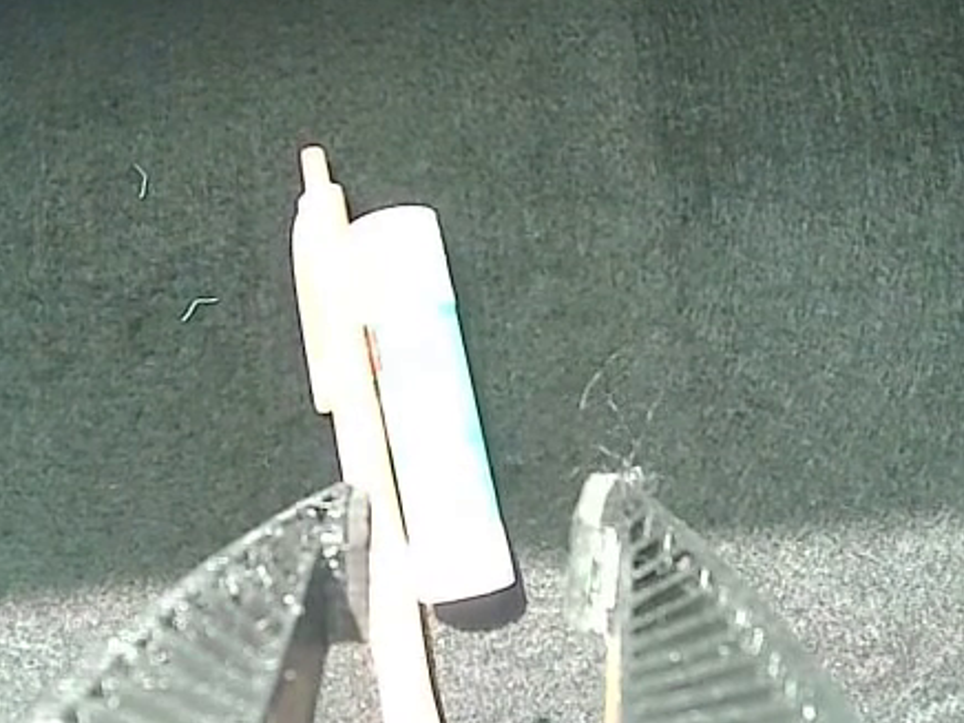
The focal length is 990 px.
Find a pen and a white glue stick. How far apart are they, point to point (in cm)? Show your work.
Pen: at (334, 337), depth ~ 22.6 cm
White glue stick: at (460, 558), depth ~ 21.6 cm
Offset in the image plane ~ 5.6 cm
Depth offset = 22.6 - 21.6 = 1.0 cm
Total distance = sqrt(offset in the image plane**2 + depth offset**2) = sqrt(5.6**2 + 1.0**2) = 5.7 cm
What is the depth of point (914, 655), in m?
0.212
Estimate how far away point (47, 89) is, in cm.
24.2
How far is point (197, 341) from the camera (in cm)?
23.0
